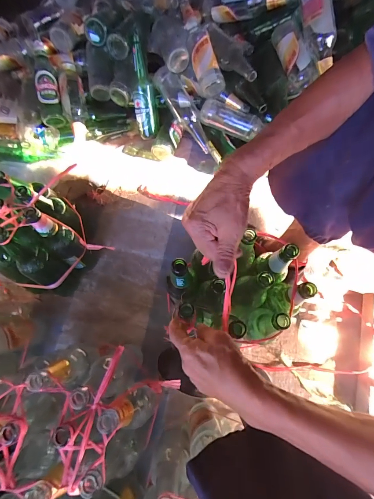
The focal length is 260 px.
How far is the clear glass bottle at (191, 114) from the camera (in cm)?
77.4
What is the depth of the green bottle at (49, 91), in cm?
76.3
